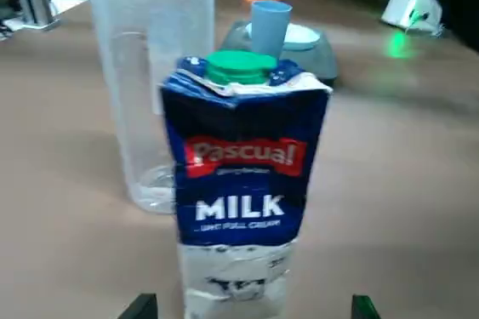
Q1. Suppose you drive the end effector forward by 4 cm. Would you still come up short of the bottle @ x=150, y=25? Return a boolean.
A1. True

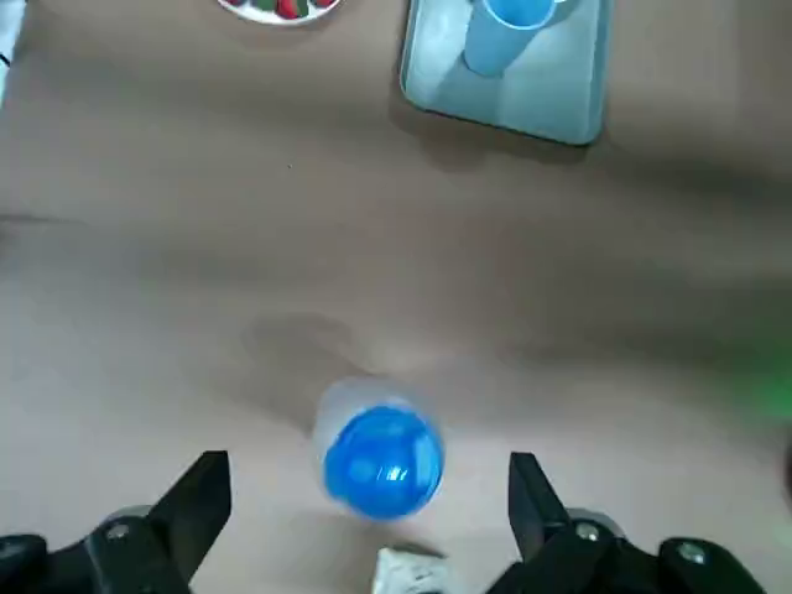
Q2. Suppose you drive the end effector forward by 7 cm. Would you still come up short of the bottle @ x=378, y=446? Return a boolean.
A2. True

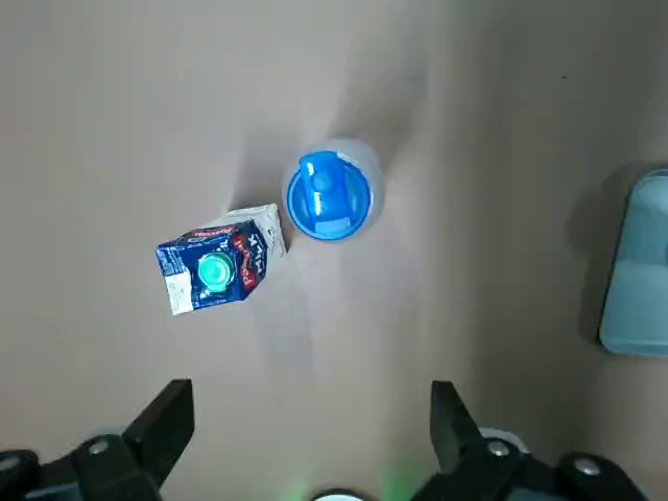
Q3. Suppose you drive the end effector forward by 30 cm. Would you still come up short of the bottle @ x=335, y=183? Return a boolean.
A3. False

